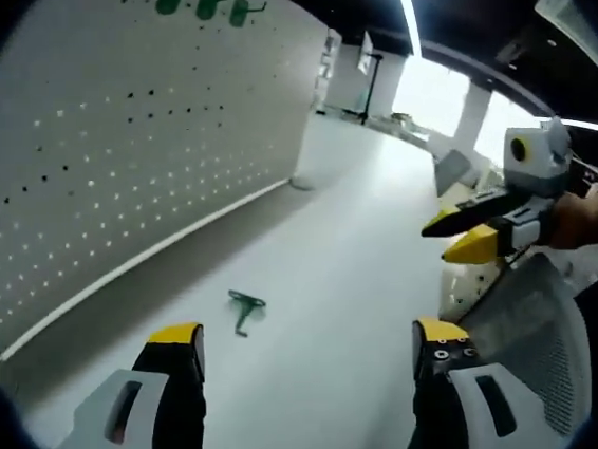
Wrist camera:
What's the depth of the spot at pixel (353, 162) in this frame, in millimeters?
756 mm
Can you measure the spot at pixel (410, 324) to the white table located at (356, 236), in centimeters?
18.5 cm
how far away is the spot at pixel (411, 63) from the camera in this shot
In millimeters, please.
3597 mm
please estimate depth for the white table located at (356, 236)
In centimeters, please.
38.8 cm
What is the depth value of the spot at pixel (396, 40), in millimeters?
3301 mm
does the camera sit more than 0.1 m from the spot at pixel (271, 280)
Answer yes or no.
Yes
